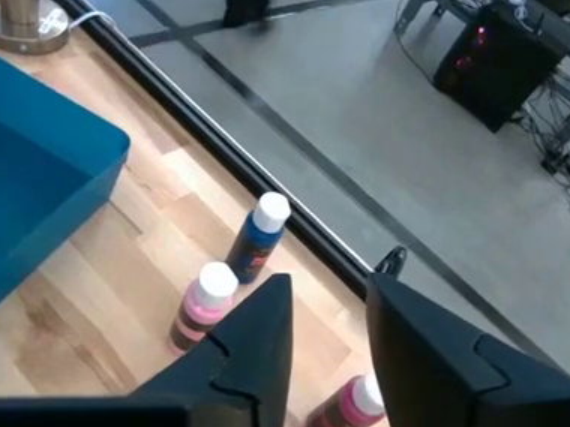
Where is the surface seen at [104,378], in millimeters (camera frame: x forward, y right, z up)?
(362, -134, -122)

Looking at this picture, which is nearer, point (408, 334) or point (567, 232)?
point (408, 334)

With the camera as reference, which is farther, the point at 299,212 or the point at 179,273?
the point at 299,212

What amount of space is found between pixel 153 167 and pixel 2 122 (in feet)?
0.477

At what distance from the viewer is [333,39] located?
2.628 meters

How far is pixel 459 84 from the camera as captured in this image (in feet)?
8.485

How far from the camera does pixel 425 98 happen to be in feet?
8.533

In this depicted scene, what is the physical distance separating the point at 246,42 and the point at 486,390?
7.948 ft

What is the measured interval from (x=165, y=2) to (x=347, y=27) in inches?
40.62

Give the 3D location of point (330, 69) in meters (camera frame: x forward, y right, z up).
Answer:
(2.436, 0.228, 0.718)

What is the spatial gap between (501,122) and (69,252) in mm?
2589

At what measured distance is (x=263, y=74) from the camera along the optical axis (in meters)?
2.208

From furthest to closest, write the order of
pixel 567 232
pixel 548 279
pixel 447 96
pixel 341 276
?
pixel 447 96 > pixel 567 232 > pixel 548 279 > pixel 341 276

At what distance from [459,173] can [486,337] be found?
7.754 ft

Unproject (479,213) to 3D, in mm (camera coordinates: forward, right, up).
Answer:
(2150, 861, 0)

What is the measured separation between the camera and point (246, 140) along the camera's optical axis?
190.8 cm

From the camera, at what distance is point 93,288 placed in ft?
1.322

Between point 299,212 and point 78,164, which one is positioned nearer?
point 78,164

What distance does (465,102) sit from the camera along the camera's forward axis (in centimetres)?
262.7

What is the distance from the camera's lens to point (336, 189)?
75.63 inches

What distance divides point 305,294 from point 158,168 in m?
0.198

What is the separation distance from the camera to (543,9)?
2.419m

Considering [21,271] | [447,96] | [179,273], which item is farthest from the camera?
[447,96]
